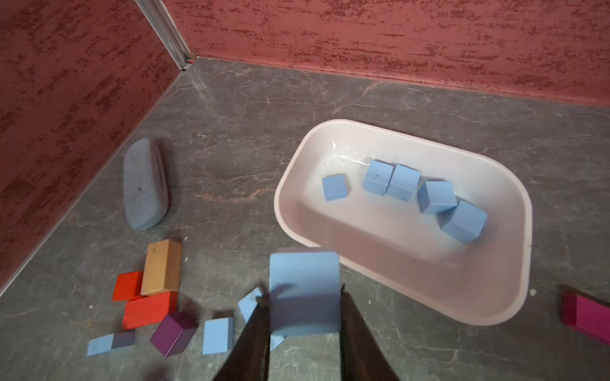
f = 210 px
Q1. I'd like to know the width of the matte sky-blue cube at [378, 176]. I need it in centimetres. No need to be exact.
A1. 3 centimetres.

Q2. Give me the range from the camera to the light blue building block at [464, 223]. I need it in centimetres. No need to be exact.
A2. 24 centimetres.

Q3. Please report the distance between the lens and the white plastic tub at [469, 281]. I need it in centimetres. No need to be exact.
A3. 23 centimetres.

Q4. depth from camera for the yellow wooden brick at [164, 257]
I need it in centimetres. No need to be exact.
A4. 27 centimetres.

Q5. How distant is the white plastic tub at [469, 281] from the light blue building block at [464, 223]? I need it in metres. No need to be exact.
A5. 0.06 metres.

